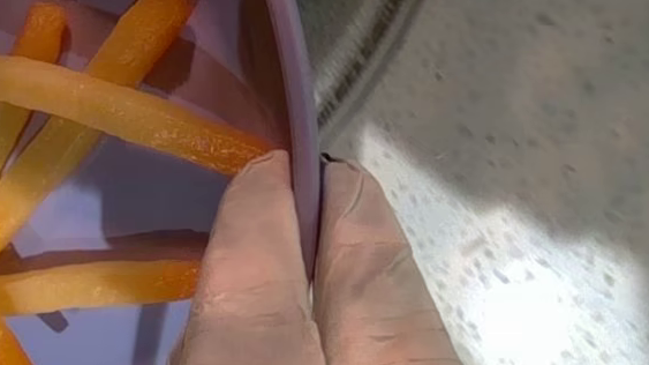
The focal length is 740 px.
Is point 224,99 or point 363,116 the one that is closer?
point 224,99

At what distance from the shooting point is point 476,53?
8.33 inches

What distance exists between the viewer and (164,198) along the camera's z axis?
0.522ft

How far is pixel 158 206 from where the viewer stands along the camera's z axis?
16.0 centimetres

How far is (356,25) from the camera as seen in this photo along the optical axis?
0.724 ft

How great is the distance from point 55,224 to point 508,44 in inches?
5.00

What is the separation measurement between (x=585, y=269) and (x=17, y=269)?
0.16 meters

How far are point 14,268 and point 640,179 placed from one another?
0.536 feet

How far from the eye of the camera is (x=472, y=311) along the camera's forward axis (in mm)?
239

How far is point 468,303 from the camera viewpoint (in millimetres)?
238

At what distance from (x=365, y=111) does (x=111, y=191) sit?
0.09 m

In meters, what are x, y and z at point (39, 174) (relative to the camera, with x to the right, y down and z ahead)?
(-0.062, -0.002, 0.156)

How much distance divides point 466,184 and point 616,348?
6.5 cm

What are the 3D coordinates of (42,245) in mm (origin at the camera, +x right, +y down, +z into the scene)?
(-68, 15, 169)

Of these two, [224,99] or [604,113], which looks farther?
[604,113]

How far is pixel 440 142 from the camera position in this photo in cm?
22.4

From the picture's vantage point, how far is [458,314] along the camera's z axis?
0.791 feet

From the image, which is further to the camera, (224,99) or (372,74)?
(372,74)

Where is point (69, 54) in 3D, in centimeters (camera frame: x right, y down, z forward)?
(-5.7, -2.9, 16.2)

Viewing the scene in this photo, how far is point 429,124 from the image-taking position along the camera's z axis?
0.731ft
